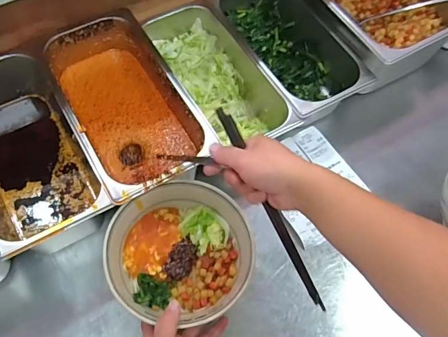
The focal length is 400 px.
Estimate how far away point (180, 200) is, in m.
0.509
